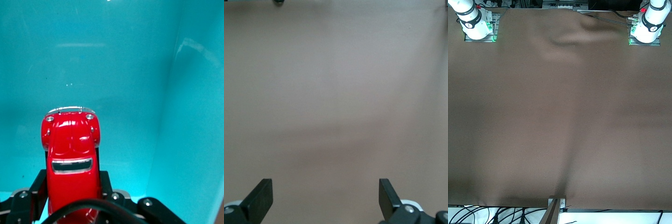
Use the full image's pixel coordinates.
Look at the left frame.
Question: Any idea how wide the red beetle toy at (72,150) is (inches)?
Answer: Approximately 1.5 inches.

